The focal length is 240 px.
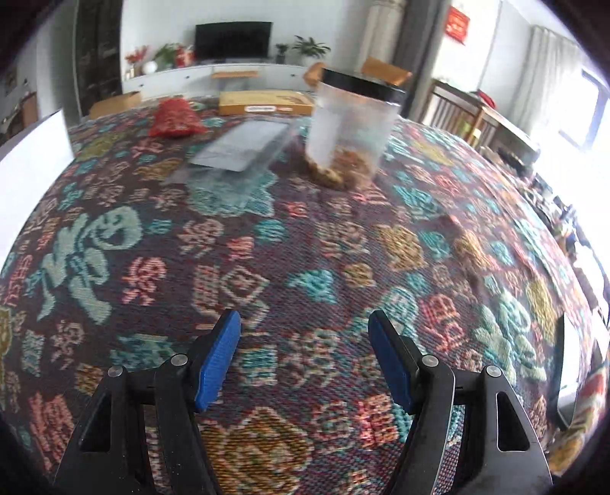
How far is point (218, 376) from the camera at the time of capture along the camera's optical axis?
7.9cm

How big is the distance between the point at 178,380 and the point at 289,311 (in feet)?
0.304

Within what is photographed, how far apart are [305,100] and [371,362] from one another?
476 mm

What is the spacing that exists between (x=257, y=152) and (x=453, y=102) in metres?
2.365

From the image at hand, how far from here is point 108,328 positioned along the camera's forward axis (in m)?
0.114

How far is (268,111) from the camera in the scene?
0.379 meters

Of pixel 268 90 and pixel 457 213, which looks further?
pixel 268 90

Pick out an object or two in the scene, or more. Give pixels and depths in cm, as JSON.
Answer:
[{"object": "grey flat pack", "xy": [244, 147], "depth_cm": 25.3}, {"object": "red soft pouch", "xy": [174, 119], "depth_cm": 25.9}, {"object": "flat yellow box", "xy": [265, 103], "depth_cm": 37.0}, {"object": "black lid", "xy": [363, 85], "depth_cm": 15.9}]

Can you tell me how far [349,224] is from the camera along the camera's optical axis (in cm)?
20.9

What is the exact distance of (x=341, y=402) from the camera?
0.113m

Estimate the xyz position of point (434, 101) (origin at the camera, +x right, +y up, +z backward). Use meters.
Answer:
(1.362, 1.555, -1.771)

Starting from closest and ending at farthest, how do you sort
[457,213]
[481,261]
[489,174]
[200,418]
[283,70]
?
1. [200,418]
2. [481,261]
3. [457,213]
4. [489,174]
5. [283,70]

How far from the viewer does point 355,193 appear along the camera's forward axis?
0.245m

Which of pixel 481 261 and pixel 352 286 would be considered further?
pixel 481 261

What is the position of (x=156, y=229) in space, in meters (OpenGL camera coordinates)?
(-0.126, 0.019, -0.175)

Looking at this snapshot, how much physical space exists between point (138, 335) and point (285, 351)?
3.79 inches

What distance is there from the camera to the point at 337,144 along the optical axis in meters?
0.207

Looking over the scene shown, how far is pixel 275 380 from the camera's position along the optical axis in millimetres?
118
